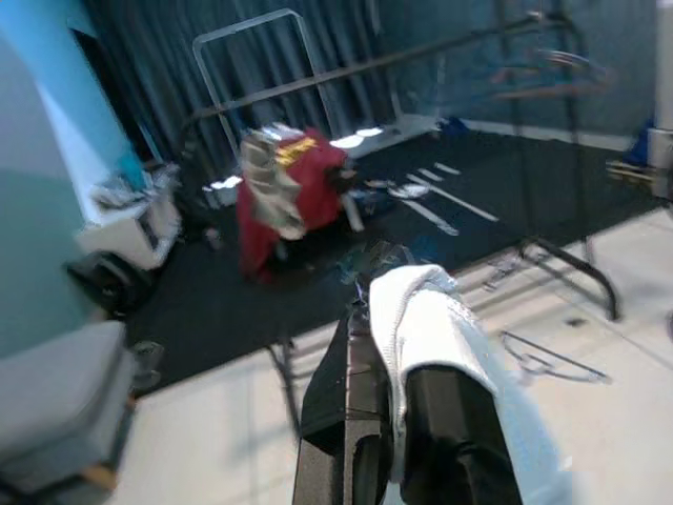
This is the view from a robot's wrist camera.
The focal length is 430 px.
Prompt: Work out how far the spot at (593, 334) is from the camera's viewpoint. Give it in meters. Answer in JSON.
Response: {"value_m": 1.163}

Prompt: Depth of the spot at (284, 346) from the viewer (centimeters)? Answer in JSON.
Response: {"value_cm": 133.9}

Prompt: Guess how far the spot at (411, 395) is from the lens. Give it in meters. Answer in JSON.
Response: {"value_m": 0.065}

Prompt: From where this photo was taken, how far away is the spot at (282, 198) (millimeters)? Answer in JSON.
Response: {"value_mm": 1001}

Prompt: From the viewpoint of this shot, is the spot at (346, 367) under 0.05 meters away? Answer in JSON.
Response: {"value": false}

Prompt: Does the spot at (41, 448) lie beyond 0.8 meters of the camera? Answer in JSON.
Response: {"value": true}

